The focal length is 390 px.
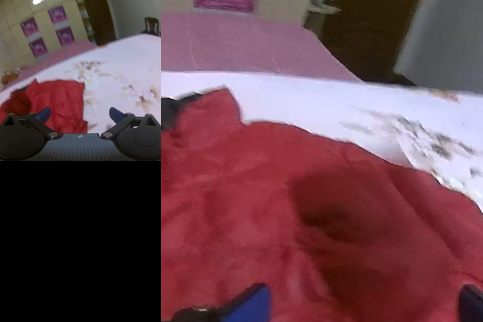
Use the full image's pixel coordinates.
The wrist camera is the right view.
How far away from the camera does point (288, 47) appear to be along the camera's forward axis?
1.611 meters

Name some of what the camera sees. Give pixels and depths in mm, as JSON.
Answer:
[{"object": "pink cover", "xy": [169, 43], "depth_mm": 1349}, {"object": "red padded jacket", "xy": [169, 221], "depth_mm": 223}]

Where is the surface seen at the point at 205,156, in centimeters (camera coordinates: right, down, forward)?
(-8.7, -0.5, 27.7)

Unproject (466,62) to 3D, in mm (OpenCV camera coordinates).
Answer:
(1127, -808, 2849)

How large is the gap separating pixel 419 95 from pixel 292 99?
0.848 feet

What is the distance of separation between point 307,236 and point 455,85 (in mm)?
3002

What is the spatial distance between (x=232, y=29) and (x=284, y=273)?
5.469 feet

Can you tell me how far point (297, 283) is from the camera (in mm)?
210

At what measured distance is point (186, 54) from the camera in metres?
1.296

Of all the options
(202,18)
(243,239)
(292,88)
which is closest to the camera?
(243,239)

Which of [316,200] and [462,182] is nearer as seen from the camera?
[316,200]

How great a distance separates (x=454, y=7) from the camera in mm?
2930

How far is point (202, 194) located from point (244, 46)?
1375 mm

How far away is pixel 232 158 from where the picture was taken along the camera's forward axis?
0.922 ft

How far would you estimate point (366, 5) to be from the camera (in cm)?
302.0

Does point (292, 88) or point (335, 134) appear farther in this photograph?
point (292, 88)

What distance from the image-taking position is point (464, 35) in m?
2.855

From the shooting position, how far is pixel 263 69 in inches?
52.18
